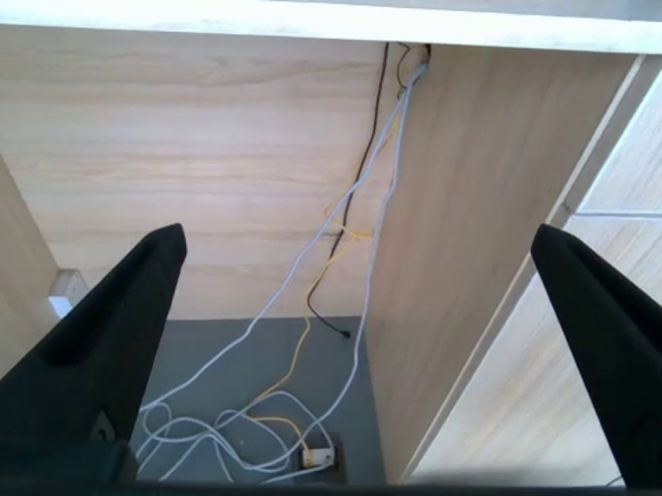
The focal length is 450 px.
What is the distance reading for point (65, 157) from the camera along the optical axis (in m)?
0.877

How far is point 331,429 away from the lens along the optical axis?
3.536ft

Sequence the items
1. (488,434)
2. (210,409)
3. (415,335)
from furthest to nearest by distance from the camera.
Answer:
(210,409)
(415,335)
(488,434)

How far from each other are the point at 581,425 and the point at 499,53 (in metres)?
0.562

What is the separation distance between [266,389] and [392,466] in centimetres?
35.3

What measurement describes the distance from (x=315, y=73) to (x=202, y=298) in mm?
683

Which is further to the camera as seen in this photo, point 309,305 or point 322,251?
point 309,305

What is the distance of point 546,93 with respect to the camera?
0.409 meters

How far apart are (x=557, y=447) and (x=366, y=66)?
72.6 cm

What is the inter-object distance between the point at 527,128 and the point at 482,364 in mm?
279

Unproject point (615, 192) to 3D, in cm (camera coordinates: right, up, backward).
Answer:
(22.9, 4.5, -36.4)

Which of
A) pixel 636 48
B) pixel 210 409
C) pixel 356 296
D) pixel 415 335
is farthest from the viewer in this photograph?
pixel 356 296

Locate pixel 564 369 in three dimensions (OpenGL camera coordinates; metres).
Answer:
(0.295, -0.154, -0.569)

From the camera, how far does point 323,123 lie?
865 mm

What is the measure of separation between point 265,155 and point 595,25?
705mm

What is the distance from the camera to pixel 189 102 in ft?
2.681

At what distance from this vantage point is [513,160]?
465 mm

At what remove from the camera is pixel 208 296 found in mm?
1207

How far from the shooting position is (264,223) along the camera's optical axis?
1.038 meters

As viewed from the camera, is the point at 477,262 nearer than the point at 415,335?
Yes

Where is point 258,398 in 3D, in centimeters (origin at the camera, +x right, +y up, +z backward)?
(-17.9, -37.2, -110.6)

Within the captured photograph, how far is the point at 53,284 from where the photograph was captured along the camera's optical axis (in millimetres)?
1060
